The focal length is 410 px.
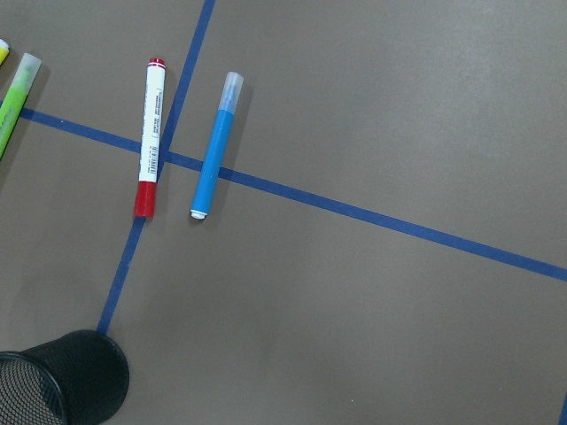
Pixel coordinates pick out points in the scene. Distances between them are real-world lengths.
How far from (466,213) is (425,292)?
76 mm

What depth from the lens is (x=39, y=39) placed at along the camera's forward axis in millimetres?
397

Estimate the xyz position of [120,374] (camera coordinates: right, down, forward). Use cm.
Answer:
(-13.8, 13.8, 34.6)

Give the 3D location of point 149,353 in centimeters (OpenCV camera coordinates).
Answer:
(-11.8, 12.6, 36.0)

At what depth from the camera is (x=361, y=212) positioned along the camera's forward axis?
35.7 centimetres

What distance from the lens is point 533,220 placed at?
34.6 cm

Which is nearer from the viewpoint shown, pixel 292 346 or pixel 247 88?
pixel 292 346

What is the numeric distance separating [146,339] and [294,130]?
0.748 feet

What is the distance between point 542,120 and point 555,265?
0.408 feet

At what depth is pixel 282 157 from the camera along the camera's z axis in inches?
14.47

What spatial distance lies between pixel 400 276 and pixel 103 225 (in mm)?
269

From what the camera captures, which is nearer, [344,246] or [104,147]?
[344,246]

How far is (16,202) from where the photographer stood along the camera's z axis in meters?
0.383

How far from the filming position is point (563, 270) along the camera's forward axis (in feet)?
1.116

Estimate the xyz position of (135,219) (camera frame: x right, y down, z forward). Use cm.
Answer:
(-13.5, 0.7, 37.3)

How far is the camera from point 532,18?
36.1cm

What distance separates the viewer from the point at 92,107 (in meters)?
0.386

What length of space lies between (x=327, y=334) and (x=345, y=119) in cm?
18.9

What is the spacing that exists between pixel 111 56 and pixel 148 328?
25.8 cm

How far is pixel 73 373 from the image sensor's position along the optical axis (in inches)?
11.52
